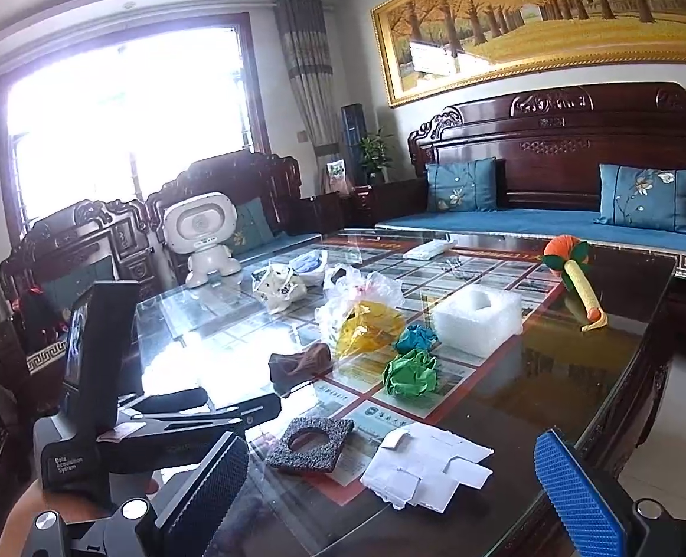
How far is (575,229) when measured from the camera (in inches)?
49.41

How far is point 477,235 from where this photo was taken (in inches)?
40.01

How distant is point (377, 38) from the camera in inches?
93.21

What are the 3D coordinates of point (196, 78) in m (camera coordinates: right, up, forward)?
(-1.163, 1.572, 2.345)

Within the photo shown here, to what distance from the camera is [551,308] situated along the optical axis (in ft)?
1.559

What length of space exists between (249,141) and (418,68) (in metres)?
1.336

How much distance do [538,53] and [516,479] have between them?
209.8 cm

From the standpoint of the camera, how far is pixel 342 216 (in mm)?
2171

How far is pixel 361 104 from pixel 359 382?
2.615 metres

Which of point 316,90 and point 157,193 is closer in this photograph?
point 157,193

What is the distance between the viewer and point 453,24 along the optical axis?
1844 millimetres

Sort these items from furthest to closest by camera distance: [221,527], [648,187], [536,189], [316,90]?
[316,90]
[536,189]
[648,187]
[221,527]

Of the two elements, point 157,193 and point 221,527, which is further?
point 157,193

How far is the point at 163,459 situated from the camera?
153mm

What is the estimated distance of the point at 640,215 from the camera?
1121 millimetres

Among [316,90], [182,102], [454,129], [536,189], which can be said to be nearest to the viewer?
[536,189]

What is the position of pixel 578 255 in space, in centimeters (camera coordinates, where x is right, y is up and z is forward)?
(39.5, 5.2, 52.4)

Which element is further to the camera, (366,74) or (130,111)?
(366,74)

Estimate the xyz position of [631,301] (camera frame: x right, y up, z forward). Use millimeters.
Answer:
(442, -18, 430)

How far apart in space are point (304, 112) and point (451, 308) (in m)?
2.640

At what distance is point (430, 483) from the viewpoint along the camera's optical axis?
21.5 cm

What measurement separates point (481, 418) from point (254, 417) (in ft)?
0.679

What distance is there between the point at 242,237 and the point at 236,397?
197.2cm
